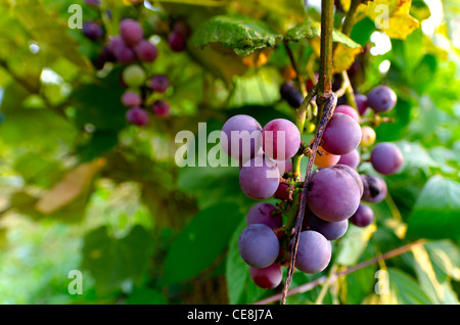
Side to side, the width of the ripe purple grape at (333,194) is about 0.018 m.
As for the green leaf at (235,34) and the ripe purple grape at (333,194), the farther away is the green leaf.
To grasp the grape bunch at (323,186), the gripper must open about 0.060 m.
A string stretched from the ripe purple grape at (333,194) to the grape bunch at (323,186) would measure 0.004 m.
